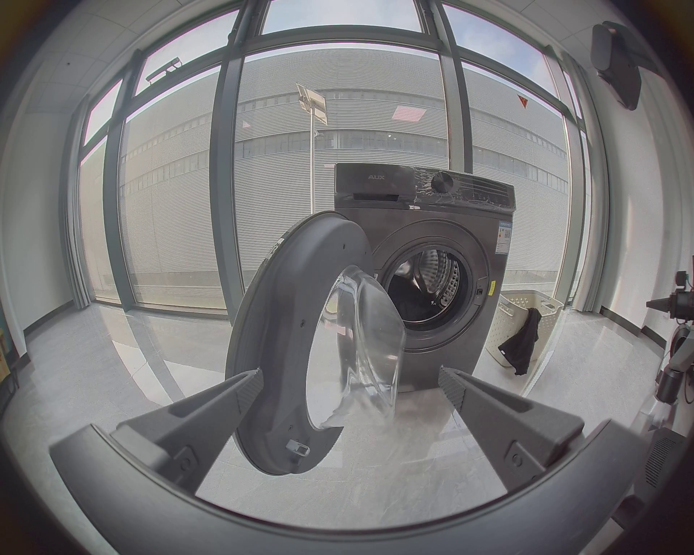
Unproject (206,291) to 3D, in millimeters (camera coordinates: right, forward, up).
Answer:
(-1070, 1228, -108)

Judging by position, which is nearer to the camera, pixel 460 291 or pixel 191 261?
pixel 460 291

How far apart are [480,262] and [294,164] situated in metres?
1.112

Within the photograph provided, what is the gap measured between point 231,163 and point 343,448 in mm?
1580

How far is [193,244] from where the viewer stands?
3.641 ft

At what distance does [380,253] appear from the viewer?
0.523m

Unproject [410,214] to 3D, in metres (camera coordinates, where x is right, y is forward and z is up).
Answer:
(0.172, 0.483, 0.170)

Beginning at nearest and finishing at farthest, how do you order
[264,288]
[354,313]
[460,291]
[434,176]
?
[264,288]
[354,313]
[434,176]
[460,291]

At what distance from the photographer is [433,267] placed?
0.853 meters

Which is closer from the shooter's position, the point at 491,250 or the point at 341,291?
the point at 341,291

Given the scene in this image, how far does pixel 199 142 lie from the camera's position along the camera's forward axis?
2.914 ft

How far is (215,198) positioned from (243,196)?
0.620 feet

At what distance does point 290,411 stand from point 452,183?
0.609m

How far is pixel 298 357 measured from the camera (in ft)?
0.562

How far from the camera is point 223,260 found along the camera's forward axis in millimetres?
1054

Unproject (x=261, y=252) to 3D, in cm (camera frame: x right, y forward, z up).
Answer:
(-57.4, 118.8, 16.4)

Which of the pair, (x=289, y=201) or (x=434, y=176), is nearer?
(x=434, y=176)

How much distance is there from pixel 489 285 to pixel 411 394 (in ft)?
1.754

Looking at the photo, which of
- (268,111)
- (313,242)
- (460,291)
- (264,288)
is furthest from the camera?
(268,111)

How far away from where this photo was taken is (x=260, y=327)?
142 mm

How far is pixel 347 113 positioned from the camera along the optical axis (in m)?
0.928

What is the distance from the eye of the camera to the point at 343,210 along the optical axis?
0.483m

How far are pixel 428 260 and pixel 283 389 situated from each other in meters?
0.838
